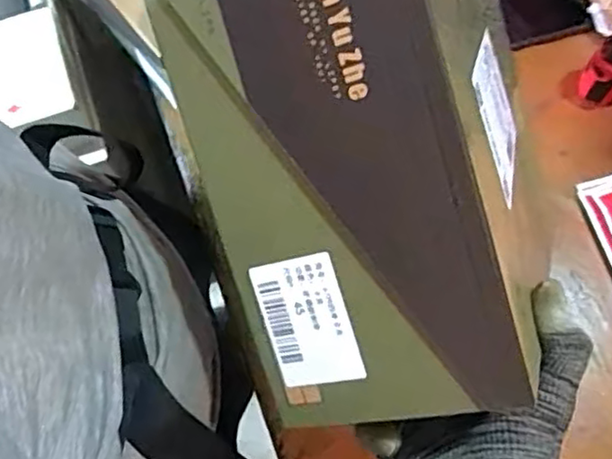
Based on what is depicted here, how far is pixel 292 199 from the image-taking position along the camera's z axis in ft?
1.024

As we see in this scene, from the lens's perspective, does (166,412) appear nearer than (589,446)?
Yes

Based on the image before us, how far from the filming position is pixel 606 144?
699 millimetres

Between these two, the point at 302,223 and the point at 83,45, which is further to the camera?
the point at 83,45

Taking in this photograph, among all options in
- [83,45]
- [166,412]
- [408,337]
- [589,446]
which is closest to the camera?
[408,337]

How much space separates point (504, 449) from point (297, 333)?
0.118m

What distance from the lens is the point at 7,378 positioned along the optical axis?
0.271 m

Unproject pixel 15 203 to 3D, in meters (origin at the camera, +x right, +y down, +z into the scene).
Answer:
(-0.126, -0.011, 0.282)

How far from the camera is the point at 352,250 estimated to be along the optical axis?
0.306 meters

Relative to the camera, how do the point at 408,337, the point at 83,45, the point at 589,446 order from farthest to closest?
the point at 83,45 > the point at 589,446 > the point at 408,337

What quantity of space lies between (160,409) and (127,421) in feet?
0.058

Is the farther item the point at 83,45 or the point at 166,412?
the point at 83,45

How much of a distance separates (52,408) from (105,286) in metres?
0.067

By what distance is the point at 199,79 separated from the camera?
1.022 feet

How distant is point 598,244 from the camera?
67.1 cm

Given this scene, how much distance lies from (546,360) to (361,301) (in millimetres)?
106

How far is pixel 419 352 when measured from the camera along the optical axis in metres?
0.307

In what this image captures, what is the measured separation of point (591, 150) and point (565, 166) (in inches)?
1.36

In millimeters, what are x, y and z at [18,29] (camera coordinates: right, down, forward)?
(-325, -226, 732)

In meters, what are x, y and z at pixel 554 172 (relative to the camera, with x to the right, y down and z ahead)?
(0.259, -0.060, 0.695)

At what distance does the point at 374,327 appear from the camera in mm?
313

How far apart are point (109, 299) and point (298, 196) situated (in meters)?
0.111

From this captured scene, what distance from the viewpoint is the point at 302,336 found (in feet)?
1.076
